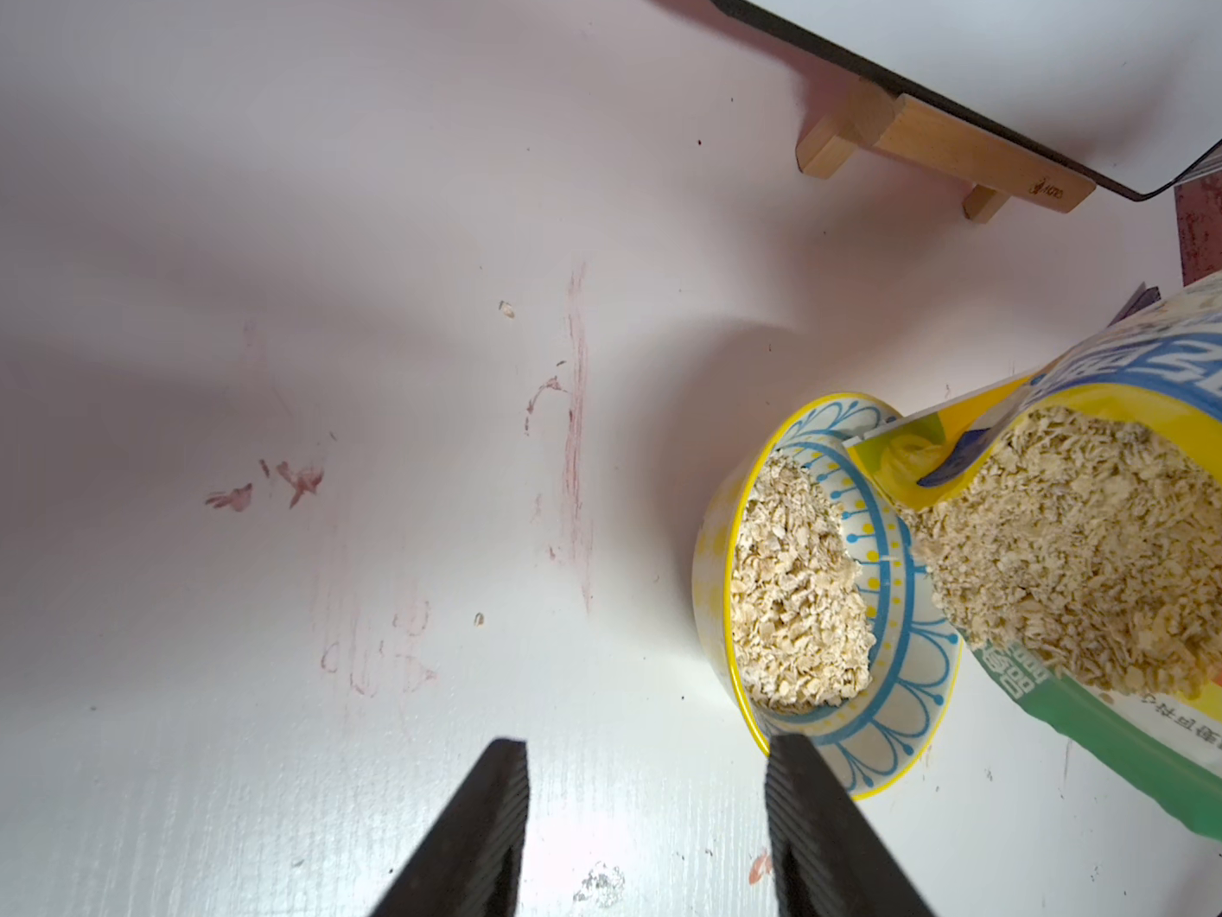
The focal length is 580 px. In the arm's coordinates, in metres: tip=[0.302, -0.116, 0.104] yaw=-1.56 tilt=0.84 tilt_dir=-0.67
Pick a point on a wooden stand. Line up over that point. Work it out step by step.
Wooden stand: pixel (887, 122)
Where the gripper would land: (469, 659)
Gap right in the image ≈ 0.141 m
Gap up in the image ≈ 0.183 m
Image right, in the arm's axes = (cos(yaw), sin(yaw)) = (cos(-1.56), sin(-1.56)) = (0.011, -1.000)
Image up, in the arm's axes = (-sin(yaw), cos(yaw)) = (1.000, 0.011)
Move = gap right × image right + gap up × image up = 0.141 × (0.011, -1.000) + 0.183 × (1.000, 0.011) = (0.185, -0.139) m
Goal = tip + move = (0.302, -0.116) + (0.185, -0.139) = (0.487, -0.255) m
Distance to move = √(0.185² + (-0.139)²) = 0.231 m
Lined up already (within 0.02 m)? 0.231 ≥ 0.02, so no
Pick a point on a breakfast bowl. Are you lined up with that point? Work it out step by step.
Breakfast bowl: pixel (870, 734)
Where the gripper would land: (469, 659)
Gap right in the image ≈ 0.121 m
Gap up in the image ≈ -0.028 m
Image right, in the arm's axes = (cos(yaw), sin(yaw)) = (cos(-1.56), sin(-1.56)) = (0.011, -1.000)
Image up, in the arm's axes = (-sin(yaw), cos(yaw)) = (1.000, 0.011)
Move = gap right × image right + gap up × image up = 0.121 × (0.011, -1.000) + (-0.028) × (1.000, 0.011) = (-0.027, -0.121) m
Goal = tip + move = (0.302, -0.116) + (-0.027, -0.121) = (0.275, -0.237) m
Distance to move = √((-0.027)² + (-0.121)²) = 0.124 m
Lined up (within 0.02 m)? 0.124 ≥ 0.02, so no
